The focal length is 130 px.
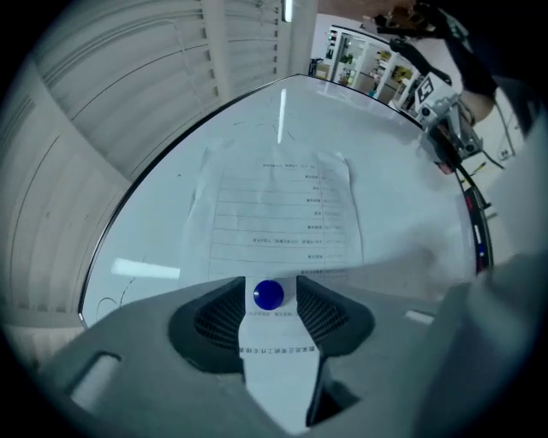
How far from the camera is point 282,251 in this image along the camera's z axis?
143mm

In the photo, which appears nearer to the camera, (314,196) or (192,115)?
(314,196)

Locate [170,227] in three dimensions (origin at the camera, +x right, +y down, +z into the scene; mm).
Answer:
(-140, 14, 148)

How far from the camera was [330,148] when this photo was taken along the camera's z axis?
21.7 centimetres

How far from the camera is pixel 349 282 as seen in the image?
137 mm

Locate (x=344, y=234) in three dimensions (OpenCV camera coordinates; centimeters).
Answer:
(9.1, 2.2, 15.3)

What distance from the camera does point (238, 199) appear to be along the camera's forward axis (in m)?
0.17

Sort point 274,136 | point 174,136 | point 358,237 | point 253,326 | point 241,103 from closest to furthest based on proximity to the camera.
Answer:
point 253,326 < point 358,237 < point 274,136 < point 241,103 < point 174,136

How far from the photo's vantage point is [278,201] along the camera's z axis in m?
0.17

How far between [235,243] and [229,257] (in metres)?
0.02

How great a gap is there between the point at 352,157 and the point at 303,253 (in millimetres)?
204

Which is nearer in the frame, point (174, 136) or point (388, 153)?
point (388, 153)

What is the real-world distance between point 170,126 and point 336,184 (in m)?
1.71

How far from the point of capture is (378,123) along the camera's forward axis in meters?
0.29

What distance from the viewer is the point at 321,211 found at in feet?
0.54

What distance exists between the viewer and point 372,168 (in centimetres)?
20.3

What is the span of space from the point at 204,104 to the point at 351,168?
1.89 meters
